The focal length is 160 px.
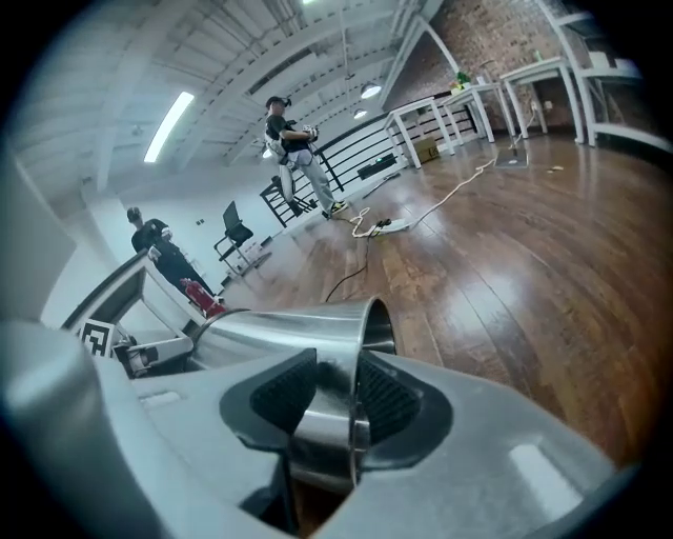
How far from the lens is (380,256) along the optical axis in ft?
2.03

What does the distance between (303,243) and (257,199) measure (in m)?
3.96

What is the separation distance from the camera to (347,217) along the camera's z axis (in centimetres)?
141.0

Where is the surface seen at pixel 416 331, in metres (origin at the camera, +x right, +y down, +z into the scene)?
(0.169, 0.136, 0.313)

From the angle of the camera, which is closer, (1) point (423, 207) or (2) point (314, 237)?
(1) point (423, 207)

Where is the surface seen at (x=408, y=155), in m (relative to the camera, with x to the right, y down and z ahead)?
(1.045, -1.729, 1.981)

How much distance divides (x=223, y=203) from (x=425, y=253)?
171.52 inches

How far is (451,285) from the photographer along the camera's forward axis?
344 mm

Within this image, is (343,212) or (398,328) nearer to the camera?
(398,328)

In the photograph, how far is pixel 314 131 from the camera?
1332mm

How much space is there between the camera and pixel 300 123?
4367mm

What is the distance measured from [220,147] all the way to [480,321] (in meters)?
5.46

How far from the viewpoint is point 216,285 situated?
2.52 m

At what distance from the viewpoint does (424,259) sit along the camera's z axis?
0.47m

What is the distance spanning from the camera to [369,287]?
20.00 inches

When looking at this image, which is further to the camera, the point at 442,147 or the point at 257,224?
the point at 257,224

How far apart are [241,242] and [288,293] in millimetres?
1681

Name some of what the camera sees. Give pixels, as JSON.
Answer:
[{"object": "steel wall", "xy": [284, 326]}]
